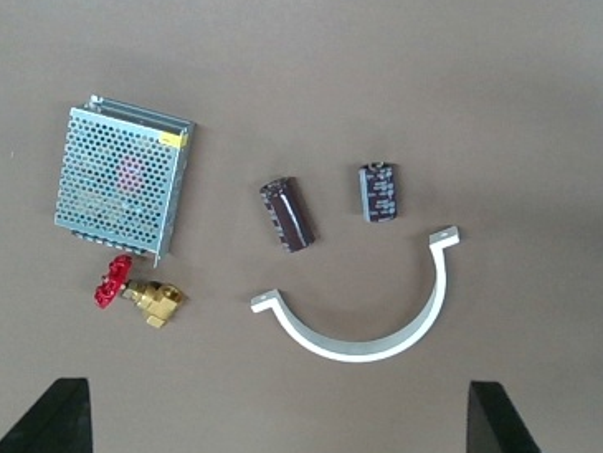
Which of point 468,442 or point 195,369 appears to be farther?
point 195,369

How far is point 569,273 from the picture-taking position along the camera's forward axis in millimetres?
577

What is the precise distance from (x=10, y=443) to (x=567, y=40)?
51.5 cm

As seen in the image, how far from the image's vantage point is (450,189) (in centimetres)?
56.5

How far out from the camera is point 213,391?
0.659 metres

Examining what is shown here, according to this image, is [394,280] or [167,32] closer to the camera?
[167,32]

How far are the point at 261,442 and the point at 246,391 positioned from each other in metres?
0.060

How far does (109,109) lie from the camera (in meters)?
0.569

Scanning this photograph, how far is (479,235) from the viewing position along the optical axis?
1.889 feet

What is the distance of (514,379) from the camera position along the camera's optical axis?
0.617m

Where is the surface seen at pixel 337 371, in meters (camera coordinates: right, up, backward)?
(0.036, -0.140, -0.636)

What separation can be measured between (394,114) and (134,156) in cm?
22.7

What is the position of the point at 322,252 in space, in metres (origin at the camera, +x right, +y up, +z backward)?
(0.020, -0.023, -0.598)

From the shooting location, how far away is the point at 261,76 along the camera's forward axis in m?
0.553

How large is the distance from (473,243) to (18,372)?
477mm

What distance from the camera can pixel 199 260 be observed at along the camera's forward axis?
2.019 ft

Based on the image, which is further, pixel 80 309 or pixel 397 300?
pixel 80 309

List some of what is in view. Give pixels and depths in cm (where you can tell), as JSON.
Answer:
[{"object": "brass valve", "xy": [137, 296], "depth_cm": 60.9}, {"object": "white half-ring", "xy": [359, 351]}, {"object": "small dark chip", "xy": [380, 190], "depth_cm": 54.8}, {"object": "mesh box", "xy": [121, 177]}, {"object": "capacitor", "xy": [289, 214], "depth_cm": 56.7}]
